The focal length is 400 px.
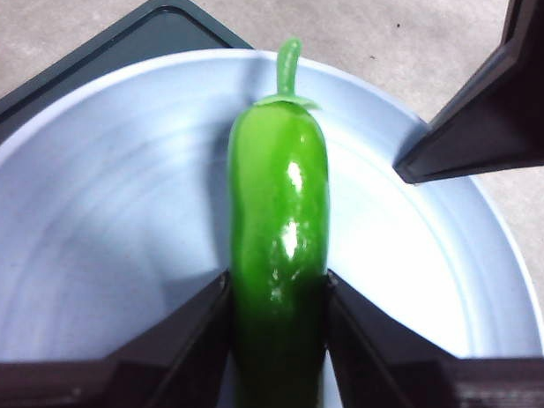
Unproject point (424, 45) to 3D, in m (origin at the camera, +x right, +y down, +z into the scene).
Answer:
(0.145, -0.151, 0.379)

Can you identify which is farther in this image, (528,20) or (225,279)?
(225,279)

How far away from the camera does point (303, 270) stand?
0.114m

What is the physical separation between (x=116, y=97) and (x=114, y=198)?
36mm

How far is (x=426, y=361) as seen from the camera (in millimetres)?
63

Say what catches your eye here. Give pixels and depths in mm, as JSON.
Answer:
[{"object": "pepper", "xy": [280, 246], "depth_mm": 113}]

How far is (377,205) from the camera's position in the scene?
173 millimetres

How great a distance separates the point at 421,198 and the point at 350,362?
0.096 m

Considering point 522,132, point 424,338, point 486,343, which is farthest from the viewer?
point 486,343

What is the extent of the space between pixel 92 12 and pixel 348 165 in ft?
0.879

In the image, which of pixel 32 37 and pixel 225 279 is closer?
pixel 225 279

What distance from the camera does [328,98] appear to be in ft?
0.531

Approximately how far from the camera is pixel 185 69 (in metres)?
0.143

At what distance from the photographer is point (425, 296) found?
16.4 cm

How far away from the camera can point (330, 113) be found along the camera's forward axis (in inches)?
6.53

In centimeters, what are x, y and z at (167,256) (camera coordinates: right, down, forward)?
(-3.9, 2.0, 15.1)

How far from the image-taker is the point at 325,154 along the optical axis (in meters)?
0.126

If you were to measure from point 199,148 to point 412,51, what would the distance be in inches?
11.52
